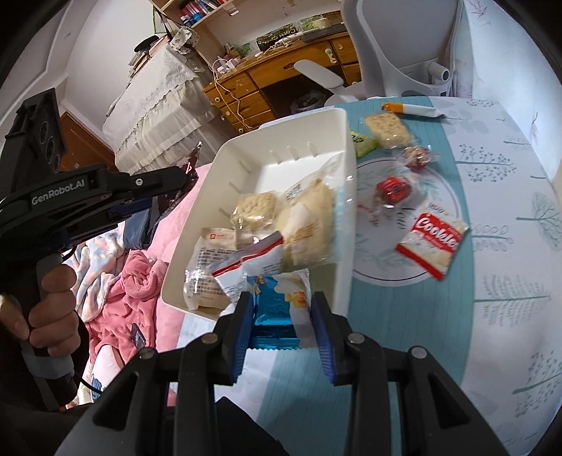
<question>From the camera, how far is pixel (118, 251)? Round it. Answer in a sentence.</question>
<answer>From the look of it, pixel (118, 251) is 35 in from the camera.</answer>
<question>what depth is pixel (283, 423) at
Round it. Tell me briefly.</question>
<answer>Pixel (283, 423) appears at a camera distance of 8 in.</answer>
<question>checking depth order, pixel (433, 200) or pixel (299, 422) nearer the camera? Answer in a sentence.</question>
<answer>The nearer to the camera, of pixel (433, 200) and pixel (299, 422), is pixel (299, 422).</answer>
<question>How far is pixel (295, 135) from pixel (283, 423)? Round it. Tell me briefly.</question>
<answer>From pixel (295, 135) to pixel (283, 423) it is 17 in.</answer>
<question>In this image, is pixel (396, 239) over 13 in away from the camera? True or false?</question>
<answer>false</answer>
<question>How far does the camera sit from pixel (223, 288)? Round it. Answer in a sentence.</question>
<answer>The distance between the camera and pixel (223, 288) comes out to 9 in.</answer>
<question>Quick one: depth of pixel (295, 135)? Round it. Tell me briefly.</question>
<answer>Pixel (295, 135) appears at a camera distance of 13 in.</answer>
